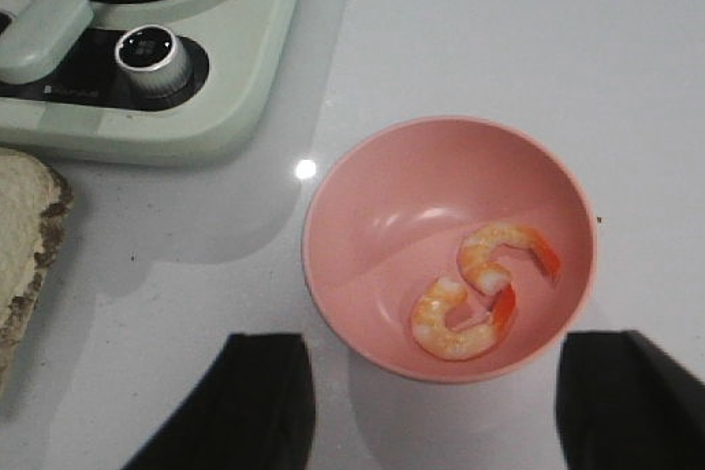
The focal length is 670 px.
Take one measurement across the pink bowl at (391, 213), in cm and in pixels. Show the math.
Physical size: about 13.2 cm
Opposite edges: (303, 250), (596, 250)
Size in pixels = 596 - 303 = 293 px
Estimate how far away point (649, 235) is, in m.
0.369
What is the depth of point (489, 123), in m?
0.334
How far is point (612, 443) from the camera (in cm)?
8.8
